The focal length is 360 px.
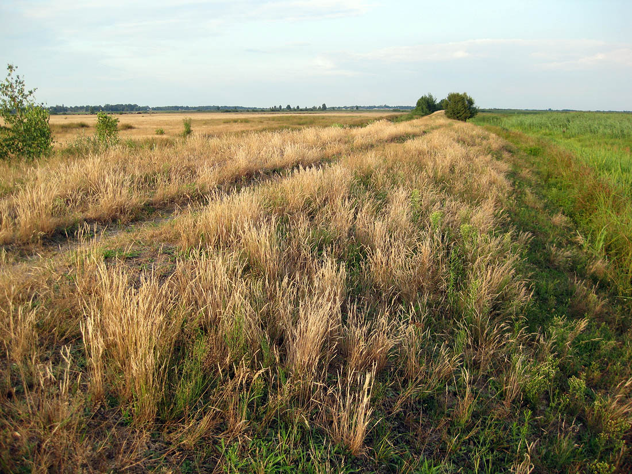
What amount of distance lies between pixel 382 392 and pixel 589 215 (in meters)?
9.92

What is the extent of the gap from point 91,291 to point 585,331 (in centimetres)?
543

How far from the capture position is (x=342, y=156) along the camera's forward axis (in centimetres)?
1130

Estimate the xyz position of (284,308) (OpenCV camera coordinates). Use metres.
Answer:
(-0.27, 0.62, 3.07)

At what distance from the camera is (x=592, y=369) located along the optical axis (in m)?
3.65

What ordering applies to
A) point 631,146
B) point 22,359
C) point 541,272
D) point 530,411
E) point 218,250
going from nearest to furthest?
1. point 22,359
2. point 530,411
3. point 218,250
4. point 541,272
5. point 631,146

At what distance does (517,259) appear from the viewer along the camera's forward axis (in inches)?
217

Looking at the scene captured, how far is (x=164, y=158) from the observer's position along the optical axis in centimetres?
864

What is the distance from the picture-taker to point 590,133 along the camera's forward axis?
30.8m

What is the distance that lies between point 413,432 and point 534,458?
34.6 inches

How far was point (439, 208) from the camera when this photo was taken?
636 centimetres

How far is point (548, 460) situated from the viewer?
2574mm

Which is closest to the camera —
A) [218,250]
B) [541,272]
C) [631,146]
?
[218,250]

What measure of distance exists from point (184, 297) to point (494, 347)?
2900 millimetres

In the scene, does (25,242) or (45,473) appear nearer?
(45,473)

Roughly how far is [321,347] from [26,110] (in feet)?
37.7

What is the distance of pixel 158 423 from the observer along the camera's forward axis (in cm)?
210

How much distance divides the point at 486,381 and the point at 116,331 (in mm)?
2977

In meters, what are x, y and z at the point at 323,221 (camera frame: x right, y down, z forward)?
(0.10, -0.22, 5.13)

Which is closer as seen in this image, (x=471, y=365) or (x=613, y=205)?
(x=471, y=365)

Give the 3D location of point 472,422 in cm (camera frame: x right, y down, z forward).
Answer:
(118, 139, 269)

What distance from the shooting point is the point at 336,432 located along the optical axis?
7.49 feet

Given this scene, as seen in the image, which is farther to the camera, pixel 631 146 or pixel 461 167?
pixel 631 146
